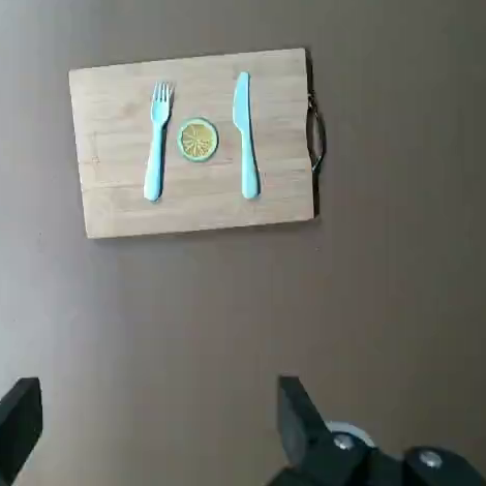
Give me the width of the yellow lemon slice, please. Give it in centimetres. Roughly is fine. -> The yellow lemon slice: about 6 cm.
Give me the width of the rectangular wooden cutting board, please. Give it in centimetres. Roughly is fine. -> The rectangular wooden cutting board: about 33 cm.
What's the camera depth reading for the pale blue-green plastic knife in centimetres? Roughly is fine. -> Close to 57 cm.
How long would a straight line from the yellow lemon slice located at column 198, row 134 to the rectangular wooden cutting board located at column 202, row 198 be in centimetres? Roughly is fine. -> Somewhere around 9 cm.
